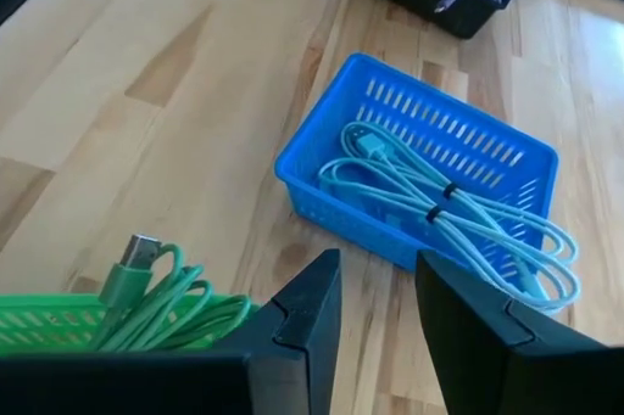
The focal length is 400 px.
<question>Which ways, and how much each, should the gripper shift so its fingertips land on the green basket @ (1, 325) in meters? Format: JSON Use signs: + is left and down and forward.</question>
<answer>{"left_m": 0.163, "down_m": 0.058, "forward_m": 0.045}</answer>
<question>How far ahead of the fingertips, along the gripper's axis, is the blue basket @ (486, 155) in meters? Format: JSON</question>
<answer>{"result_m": 0.180}</answer>
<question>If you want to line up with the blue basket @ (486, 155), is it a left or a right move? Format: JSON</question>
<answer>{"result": "right"}</answer>
